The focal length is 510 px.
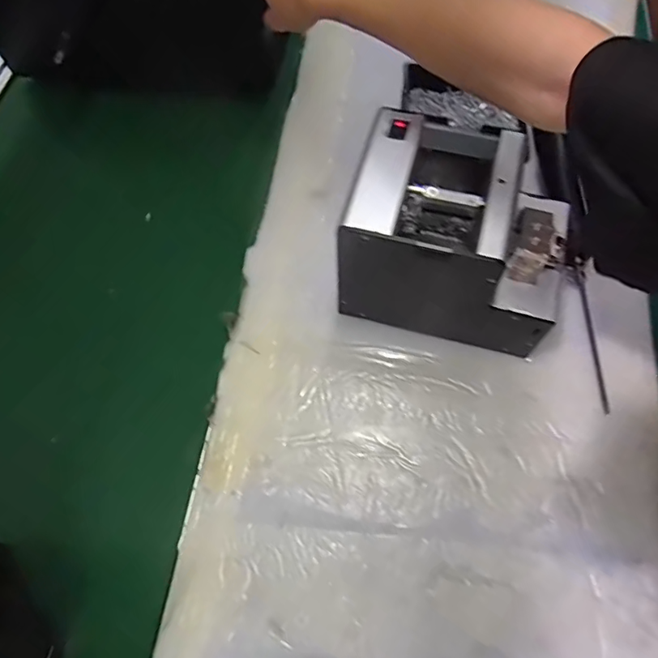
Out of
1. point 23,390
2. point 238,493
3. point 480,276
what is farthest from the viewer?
point 23,390

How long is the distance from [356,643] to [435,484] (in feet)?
0.43

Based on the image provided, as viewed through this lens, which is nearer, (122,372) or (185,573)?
(185,573)

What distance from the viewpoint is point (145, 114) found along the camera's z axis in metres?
0.67

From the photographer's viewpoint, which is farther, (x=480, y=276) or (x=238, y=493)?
(x=238, y=493)

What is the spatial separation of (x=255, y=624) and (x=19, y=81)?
69.5cm

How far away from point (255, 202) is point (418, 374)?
1.240ft

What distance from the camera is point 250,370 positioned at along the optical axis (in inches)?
18.65

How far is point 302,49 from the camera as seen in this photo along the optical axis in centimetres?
67.6

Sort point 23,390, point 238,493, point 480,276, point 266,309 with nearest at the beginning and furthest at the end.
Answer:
point 480,276 → point 238,493 → point 266,309 → point 23,390

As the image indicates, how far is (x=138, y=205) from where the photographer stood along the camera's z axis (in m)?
0.71

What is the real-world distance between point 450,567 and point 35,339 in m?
0.57

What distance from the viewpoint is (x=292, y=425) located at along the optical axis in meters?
0.46

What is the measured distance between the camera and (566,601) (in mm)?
384

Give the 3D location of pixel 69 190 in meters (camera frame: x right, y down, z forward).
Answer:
(-0.351, -0.188, 0.690)

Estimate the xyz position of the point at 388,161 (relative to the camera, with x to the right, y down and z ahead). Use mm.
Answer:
(45, -128, 390)

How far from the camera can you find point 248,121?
65.8 centimetres

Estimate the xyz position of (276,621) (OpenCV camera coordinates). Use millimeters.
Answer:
(-39, 221, 385)

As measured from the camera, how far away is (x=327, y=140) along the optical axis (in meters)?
0.65

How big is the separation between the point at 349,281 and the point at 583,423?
0.24 m

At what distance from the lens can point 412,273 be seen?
1.302 ft

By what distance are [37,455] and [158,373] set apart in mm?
176

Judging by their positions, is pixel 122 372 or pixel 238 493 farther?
pixel 122 372
